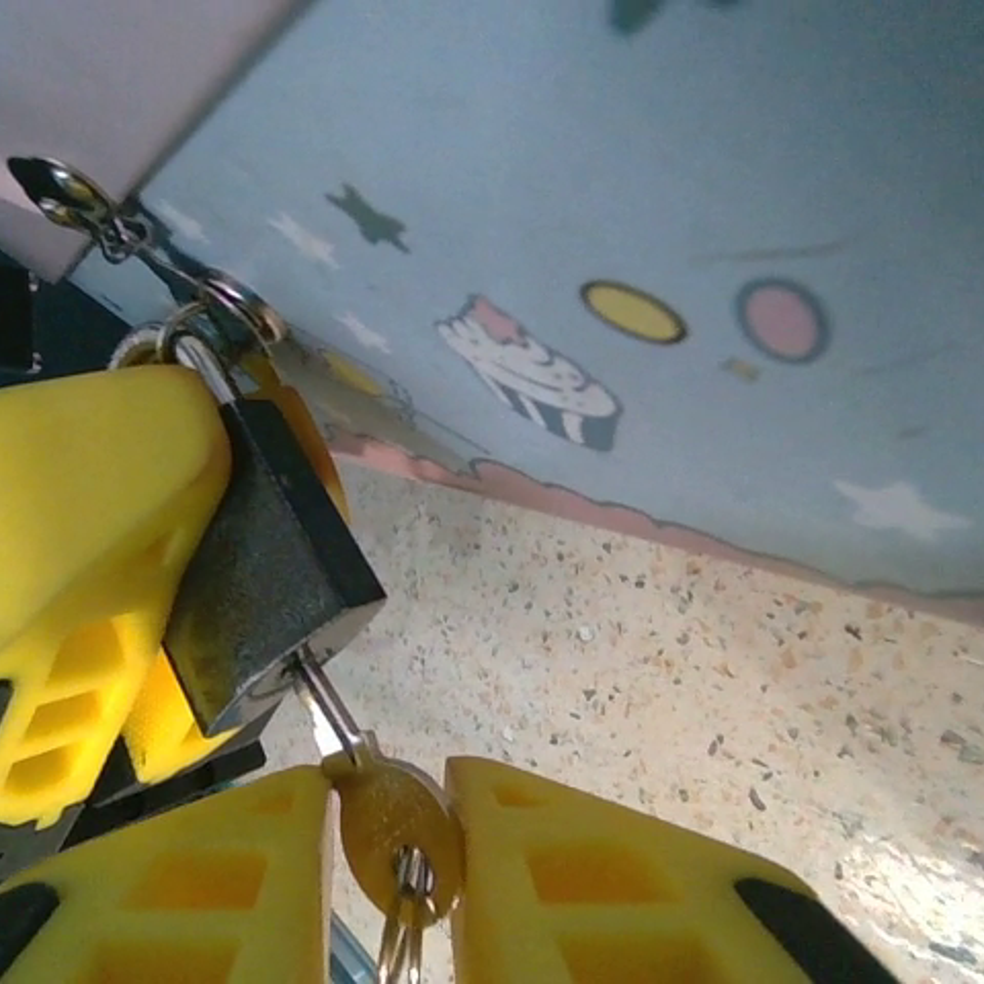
Suppose the photo fades out column by column, beginning on the left. Is the dark padlock @ [267, 558] gone before the middle of the picture?

Yes.

Which way should the dark padlock @ [267, 558] slide to get farther from the centre of the photo, right or left?

Left.

